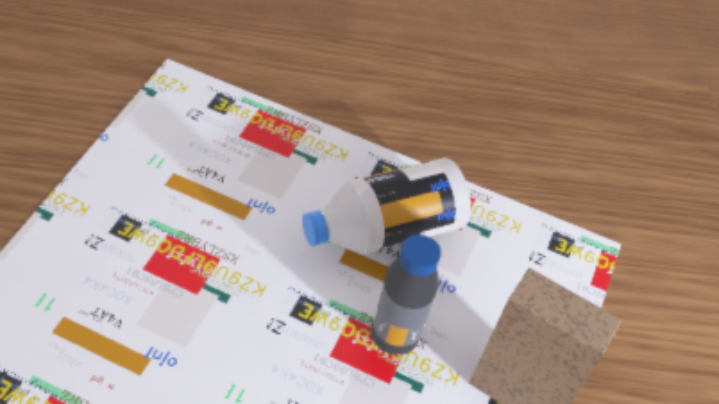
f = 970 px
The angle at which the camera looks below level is 51 degrees.
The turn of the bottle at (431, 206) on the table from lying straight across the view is 23 degrees.
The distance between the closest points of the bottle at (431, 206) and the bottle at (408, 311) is 5 cm.
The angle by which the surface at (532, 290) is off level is 0 degrees.
